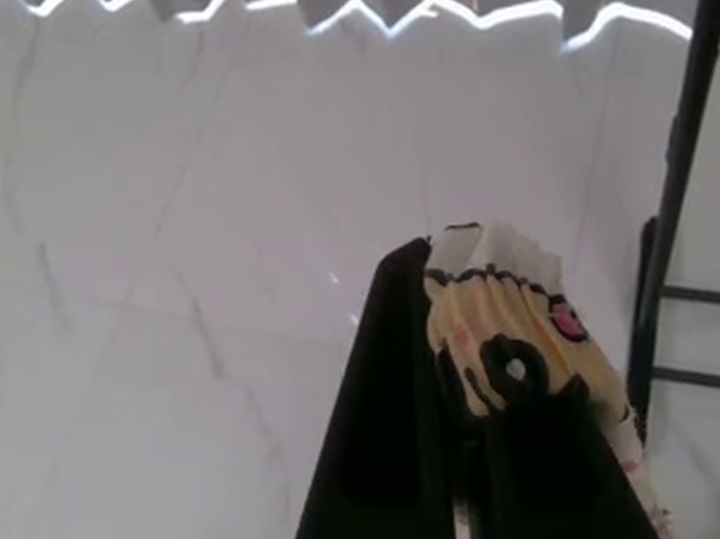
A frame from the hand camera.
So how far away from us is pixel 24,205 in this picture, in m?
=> Approx. 1.62m.
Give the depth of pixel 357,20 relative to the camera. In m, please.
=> Approx. 1.62m.
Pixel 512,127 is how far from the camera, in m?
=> Approx. 1.44m.
